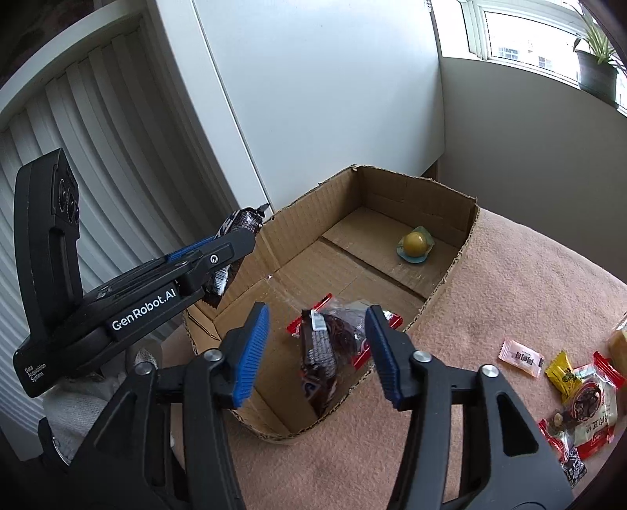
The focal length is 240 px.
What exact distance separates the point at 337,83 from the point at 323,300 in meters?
0.299

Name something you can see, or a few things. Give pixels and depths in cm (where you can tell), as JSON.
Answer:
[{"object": "open cardboard box", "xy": [451, 204], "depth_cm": 21.5}, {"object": "white wall panel", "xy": [314, 98], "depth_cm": 28.2}, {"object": "bench", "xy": [529, 283]}, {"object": "red-edged clear packet", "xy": [355, 322]}, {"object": "yellow round sweet", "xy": [415, 243], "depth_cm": 22.4}, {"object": "dark snack bar", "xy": [319, 349], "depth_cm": 16.5}]

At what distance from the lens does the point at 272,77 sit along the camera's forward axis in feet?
0.753

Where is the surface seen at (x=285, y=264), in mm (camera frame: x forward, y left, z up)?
(276, 33, -19)

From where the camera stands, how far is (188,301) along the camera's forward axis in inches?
3.52

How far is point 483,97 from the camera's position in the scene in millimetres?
437

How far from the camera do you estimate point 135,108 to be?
0.224 meters

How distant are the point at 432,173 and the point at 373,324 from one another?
2.525 feet

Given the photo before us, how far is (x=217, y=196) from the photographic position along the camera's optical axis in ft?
1.085

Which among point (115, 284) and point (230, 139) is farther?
point (230, 139)

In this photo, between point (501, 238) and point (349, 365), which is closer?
point (349, 365)

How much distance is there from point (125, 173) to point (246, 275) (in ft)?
0.801

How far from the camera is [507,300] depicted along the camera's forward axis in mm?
171

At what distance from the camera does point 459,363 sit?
0.151 meters

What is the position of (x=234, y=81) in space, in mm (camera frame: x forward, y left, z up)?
(203, 85, 178)

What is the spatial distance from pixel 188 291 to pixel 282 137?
0.799ft

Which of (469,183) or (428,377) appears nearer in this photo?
(428,377)

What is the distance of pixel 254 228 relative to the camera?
6.75 inches
